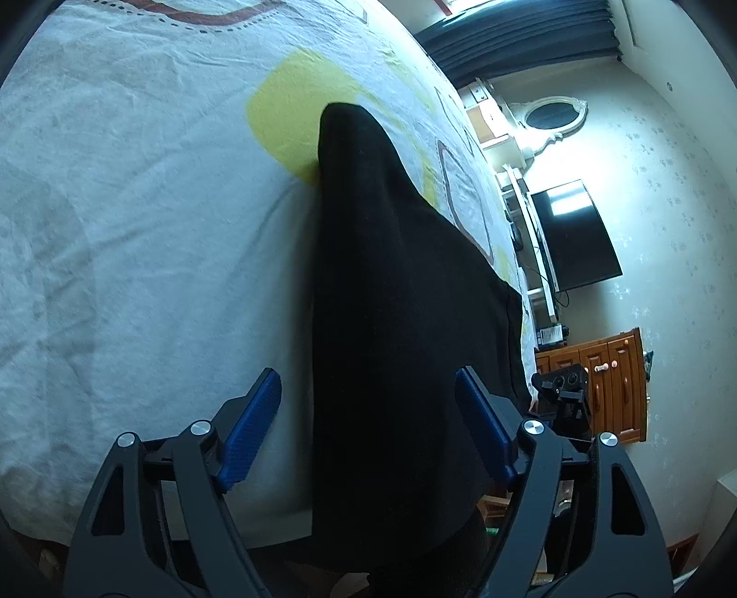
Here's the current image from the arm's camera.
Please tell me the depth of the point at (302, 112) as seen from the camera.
Relative to the camera, the point at (302, 112) sits at a depth of 17.5 cm.
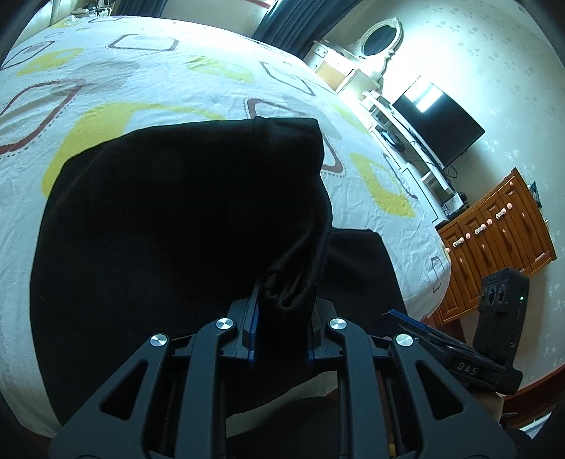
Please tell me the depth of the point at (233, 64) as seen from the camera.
Relative to the camera, the point at (233, 64) sits at a depth of 52.6 cm.
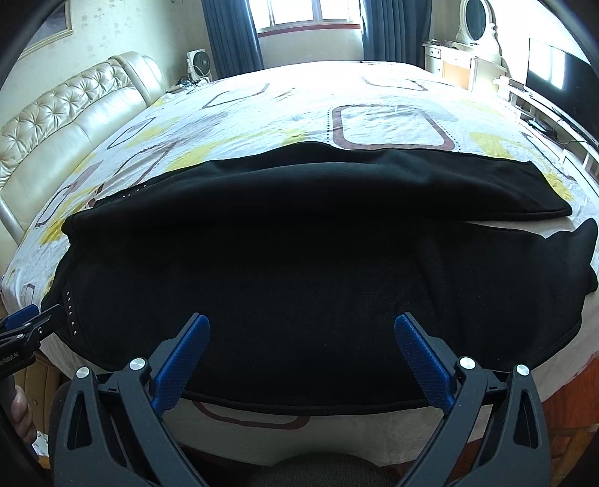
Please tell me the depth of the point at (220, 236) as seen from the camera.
Relative to the camera, the point at (220, 236) sits at a depth of 18.8 cm.
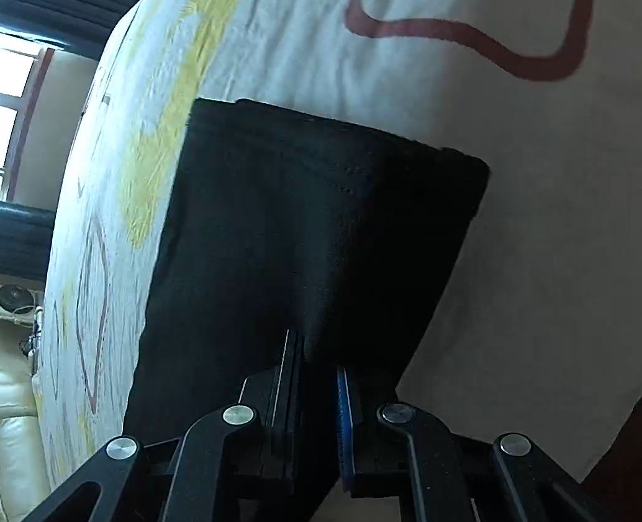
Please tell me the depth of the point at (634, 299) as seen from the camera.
Relative to the camera, the point at (634, 299) sits at a depth of 6.4 cm.
